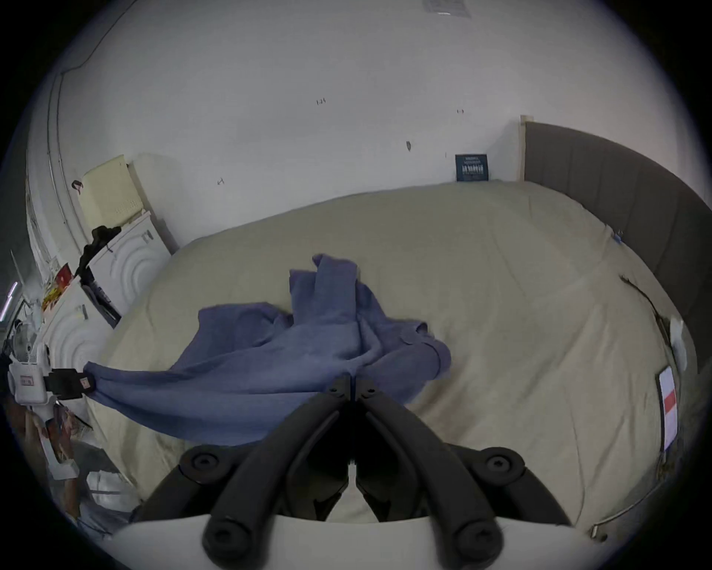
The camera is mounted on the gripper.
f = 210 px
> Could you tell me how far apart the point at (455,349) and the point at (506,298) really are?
13.7 cm
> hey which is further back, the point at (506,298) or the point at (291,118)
the point at (291,118)
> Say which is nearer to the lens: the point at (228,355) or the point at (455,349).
the point at (455,349)
